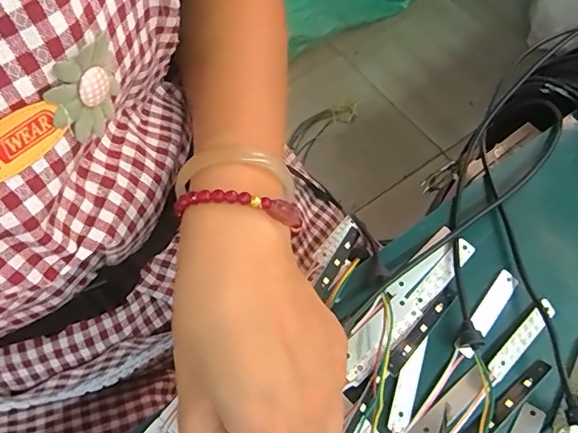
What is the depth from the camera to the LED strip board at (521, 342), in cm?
27.6
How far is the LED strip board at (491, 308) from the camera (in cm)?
28.3
